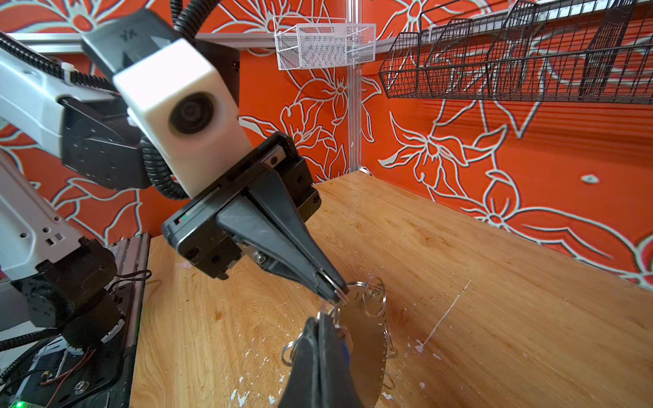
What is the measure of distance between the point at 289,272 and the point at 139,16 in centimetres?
13.8

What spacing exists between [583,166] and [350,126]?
632mm

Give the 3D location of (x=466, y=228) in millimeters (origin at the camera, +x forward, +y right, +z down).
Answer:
(534, 345, 69)

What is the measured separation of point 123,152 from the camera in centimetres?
19.6

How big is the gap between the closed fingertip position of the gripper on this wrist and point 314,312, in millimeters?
305

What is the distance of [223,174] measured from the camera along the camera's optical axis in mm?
151

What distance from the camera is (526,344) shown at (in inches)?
11.99

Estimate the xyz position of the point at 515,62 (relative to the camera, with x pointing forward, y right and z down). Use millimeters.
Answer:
(437, 376, -242)

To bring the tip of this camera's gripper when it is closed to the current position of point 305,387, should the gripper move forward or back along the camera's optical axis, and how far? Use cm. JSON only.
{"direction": "back", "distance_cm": 3.3}

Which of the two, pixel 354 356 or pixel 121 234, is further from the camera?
pixel 121 234

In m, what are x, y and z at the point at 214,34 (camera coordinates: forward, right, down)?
(0.580, -0.264, -0.388)

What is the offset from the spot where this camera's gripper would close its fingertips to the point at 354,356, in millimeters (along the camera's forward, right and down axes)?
(36, 21, 34)

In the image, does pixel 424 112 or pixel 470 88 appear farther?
pixel 424 112

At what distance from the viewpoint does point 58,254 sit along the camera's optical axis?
0.289 m

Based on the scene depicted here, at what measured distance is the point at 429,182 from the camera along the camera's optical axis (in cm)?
69.2

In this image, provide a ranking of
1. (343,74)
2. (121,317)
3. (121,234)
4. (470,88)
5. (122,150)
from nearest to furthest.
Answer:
(122,150) → (121,317) → (470,88) → (121,234) → (343,74)

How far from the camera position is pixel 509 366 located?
0.285 m

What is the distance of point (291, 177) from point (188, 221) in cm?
7.5

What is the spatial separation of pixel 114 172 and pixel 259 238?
17.2 cm

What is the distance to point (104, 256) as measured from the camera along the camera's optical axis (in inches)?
13.33

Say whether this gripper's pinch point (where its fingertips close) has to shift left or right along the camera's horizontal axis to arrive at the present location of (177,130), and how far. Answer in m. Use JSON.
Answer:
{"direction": "left", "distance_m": 0.056}

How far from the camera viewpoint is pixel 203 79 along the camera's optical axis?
0.280ft

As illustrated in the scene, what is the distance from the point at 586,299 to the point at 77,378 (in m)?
0.744

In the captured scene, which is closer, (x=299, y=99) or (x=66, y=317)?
(x=66, y=317)

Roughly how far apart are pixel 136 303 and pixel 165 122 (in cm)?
48.3

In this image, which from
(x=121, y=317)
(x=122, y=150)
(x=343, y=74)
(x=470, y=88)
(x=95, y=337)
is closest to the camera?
(x=122, y=150)

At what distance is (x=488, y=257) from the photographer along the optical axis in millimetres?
447
